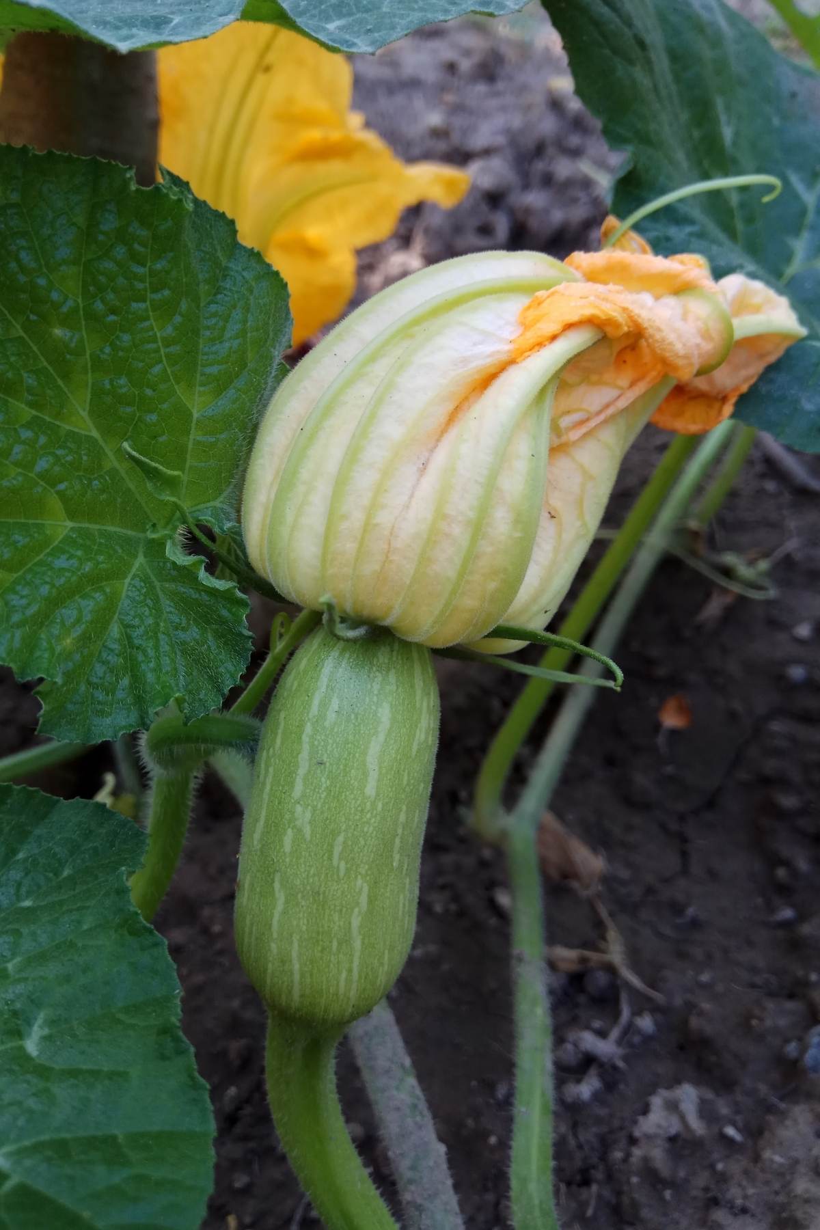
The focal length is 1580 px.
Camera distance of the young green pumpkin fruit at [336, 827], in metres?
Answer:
Roughly 0.316 metres.
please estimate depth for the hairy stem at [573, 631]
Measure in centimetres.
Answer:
The hairy stem at [573, 631] sits about 46.0 centimetres away.
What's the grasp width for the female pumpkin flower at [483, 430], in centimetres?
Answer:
Maybe 6.8 centimetres.
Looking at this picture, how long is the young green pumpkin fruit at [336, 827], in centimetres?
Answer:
I'd put the young green pumpkin fruit at [336, 827] at 8.1 centimetres.
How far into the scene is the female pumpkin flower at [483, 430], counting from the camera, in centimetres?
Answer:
30.8 centimetres or so.
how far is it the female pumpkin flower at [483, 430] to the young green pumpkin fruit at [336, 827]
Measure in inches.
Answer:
approx 3.3 inches
